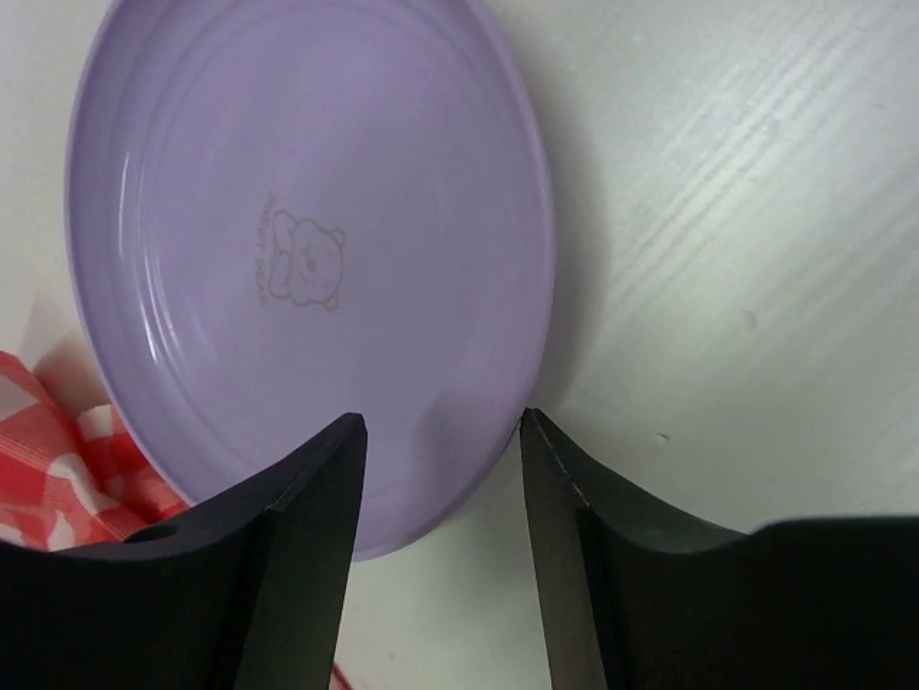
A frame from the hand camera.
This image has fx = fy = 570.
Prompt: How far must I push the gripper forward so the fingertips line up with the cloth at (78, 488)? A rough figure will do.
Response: 2 cm.

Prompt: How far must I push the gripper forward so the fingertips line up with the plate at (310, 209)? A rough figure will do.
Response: 8 cm.

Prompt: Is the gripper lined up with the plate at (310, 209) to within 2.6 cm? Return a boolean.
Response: False

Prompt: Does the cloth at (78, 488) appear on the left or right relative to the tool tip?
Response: Left.

